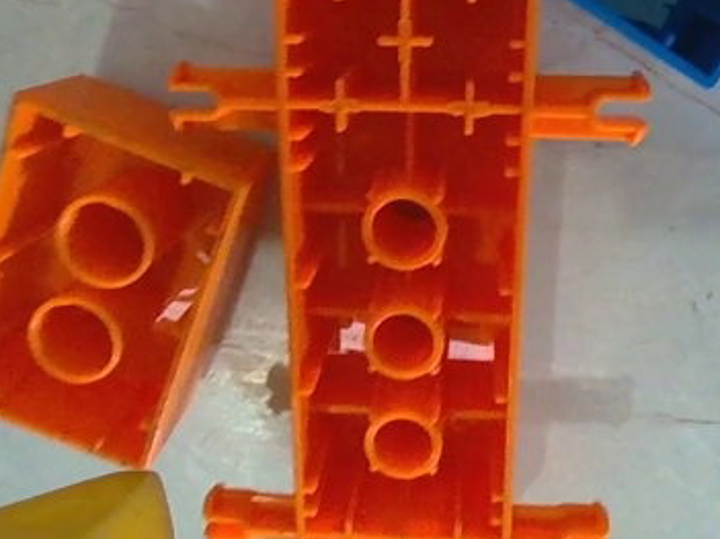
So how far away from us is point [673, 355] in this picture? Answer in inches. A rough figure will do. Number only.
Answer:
5
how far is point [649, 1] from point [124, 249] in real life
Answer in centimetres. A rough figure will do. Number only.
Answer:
8
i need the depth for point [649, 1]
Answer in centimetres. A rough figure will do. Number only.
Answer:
11
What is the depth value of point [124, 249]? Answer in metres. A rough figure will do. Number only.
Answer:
0.12
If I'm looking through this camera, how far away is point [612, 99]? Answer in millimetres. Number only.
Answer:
95
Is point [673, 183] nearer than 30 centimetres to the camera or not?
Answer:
Yes
